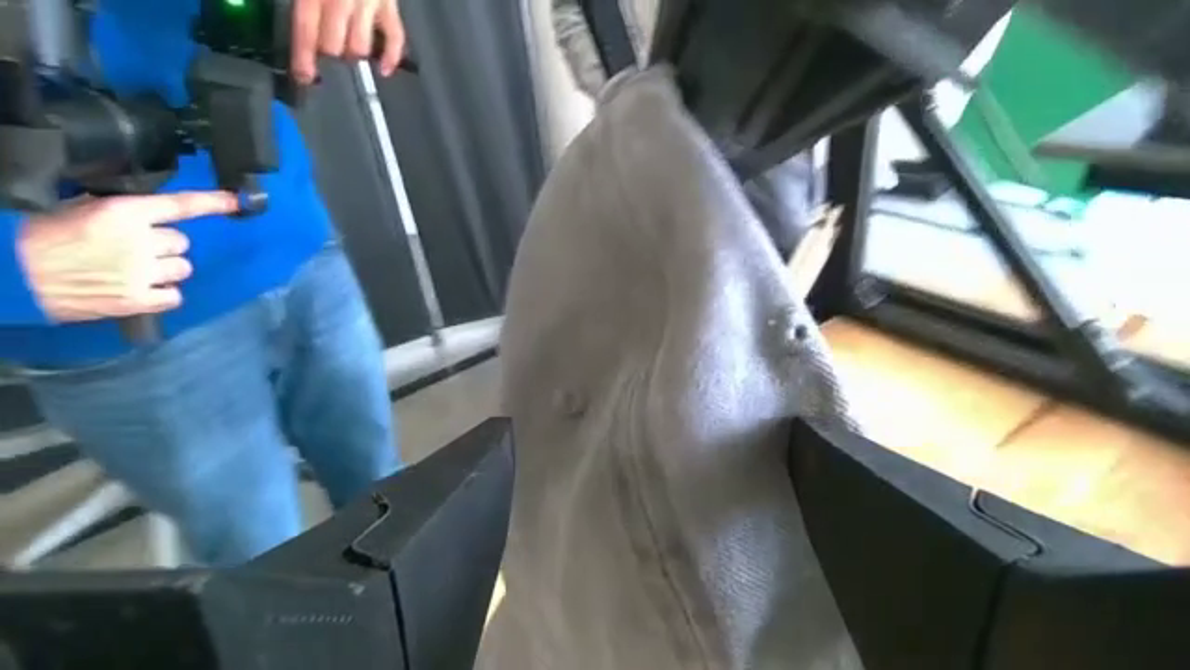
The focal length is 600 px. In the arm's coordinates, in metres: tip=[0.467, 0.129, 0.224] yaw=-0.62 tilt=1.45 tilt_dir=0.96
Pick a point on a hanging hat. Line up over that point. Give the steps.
Hanging hat: at (649, 373)
Going straight down, the gripper lands at: (664, 438)
Error right in the image ≈ -0.001 m
Error up in the image ≈ 0.012 m
Image right, in the arm's axes = (cos(yaw), sin(yaw)) = (cos(-0.62), sin(-0.62)) = (0.814, -0.581)
Image up, in the arm's axes = (-sin(yaw), cos(yaw)) = (0.581, 0.814)
Move = error right · image right + error up · image up = -0.001 · (0.814, -0.581) + 0.012 · (0.581, 0.814) = (0.006, 0.010) m
Goal = tip + move = (0.467, 0.129) + (0.006, 0.010) = (0.473, 0.139) m
Length of the move = √(0.006² + 0.010²) = 0.012 m
Lined up before the move (within 0.02 m)? 0.012 < 0.02, so yes
